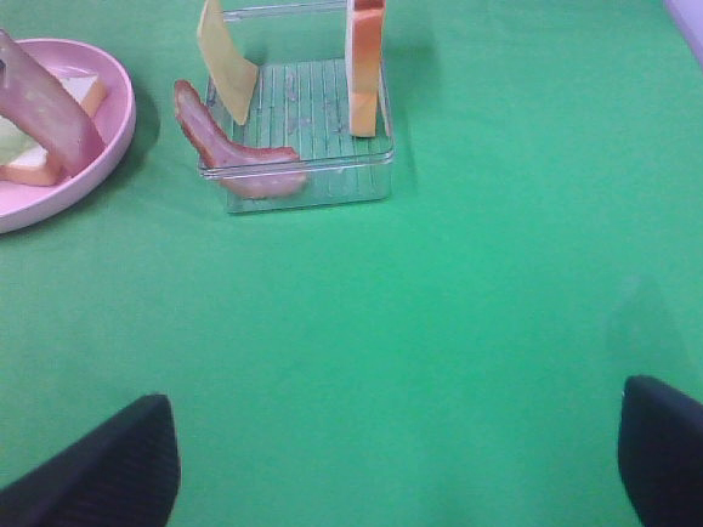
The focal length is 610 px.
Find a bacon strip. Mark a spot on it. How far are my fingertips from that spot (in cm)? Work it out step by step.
Where the fingertips would meet: at (389, 427), depth ≈ 12.0 cm
Bacon strip: at (33, 100), depth ≈ 41.3 cm
Ahead = object depth - fingertip depth = 41.3 - 12.0 = 29.3 cm
Right of the fingertips ≈ -23.9 cm
Down from the fingertips ≈ -14.5 cm
Straight-line distance = √(ahead² + right² + down²) = √(29.3² + (-23.9)² + (-14.5)²) = 40.5 cm
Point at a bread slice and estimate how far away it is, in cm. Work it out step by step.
Location: (362, 72)
Opposite edges: (346, 67), (379, 69)
Size in the image = √((379 - 346)² + (69 - 67)²) = 33 px
True size ≈ 2.3 cm
Depth = focal length · true size / size in the image = 610 · 2.3 / 33 = 42.5 cm
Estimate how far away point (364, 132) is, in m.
0.473
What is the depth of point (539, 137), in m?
0.475
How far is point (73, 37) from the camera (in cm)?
57.2
